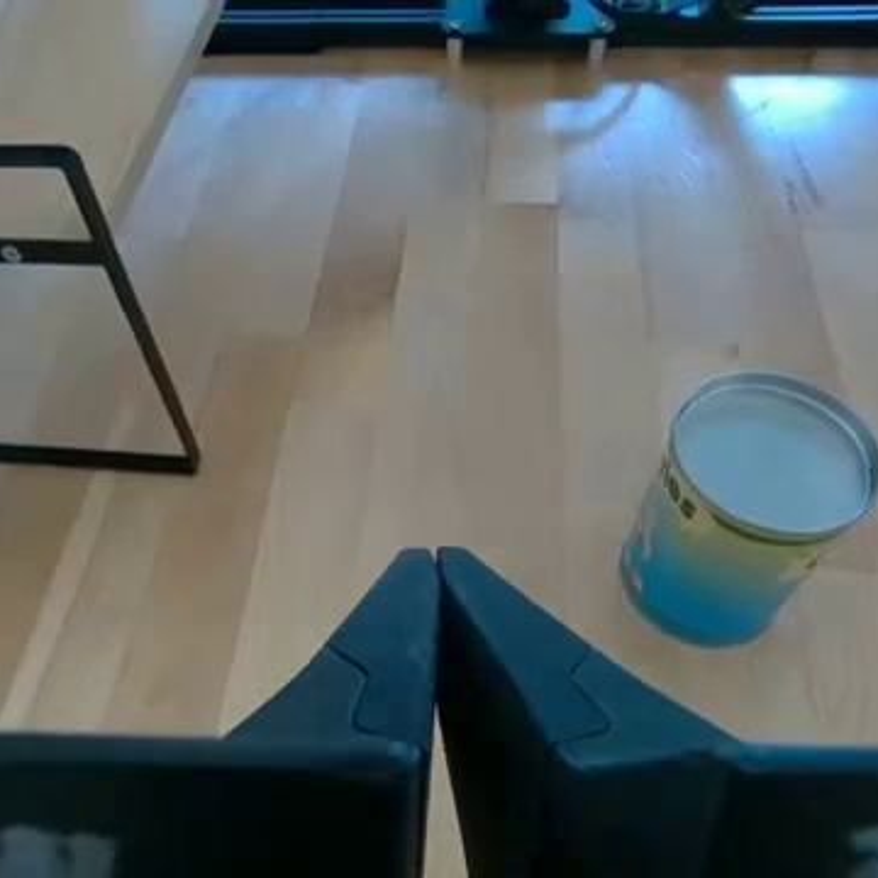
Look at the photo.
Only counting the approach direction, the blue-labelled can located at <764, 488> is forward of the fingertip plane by 147 mm.
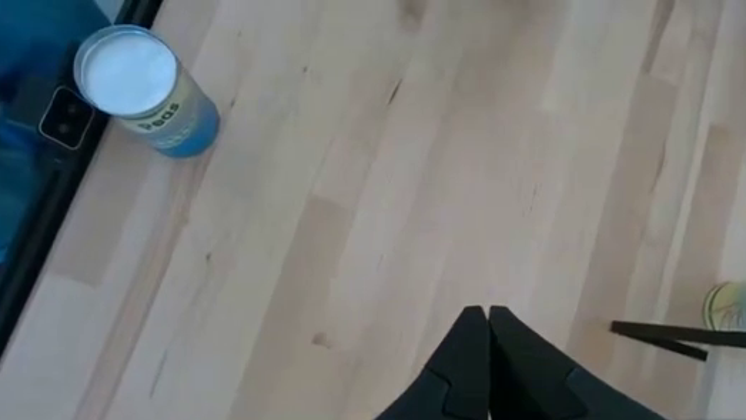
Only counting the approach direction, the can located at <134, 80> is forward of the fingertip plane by 262 mm.
